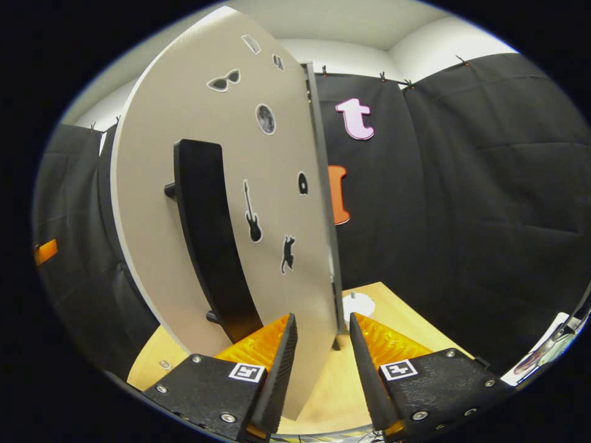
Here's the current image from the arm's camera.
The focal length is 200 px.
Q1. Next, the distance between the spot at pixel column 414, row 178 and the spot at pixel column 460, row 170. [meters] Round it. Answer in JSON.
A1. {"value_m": 0.25}

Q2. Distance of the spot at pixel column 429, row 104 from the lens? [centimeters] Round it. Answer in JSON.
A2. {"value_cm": 66}

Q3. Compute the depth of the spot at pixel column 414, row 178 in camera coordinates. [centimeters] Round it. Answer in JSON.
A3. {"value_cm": 83}

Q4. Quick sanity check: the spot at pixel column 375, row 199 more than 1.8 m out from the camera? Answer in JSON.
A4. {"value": false}

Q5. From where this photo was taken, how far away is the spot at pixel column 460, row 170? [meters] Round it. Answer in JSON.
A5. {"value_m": 0.63}

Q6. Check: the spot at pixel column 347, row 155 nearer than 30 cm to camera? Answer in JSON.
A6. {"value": false}

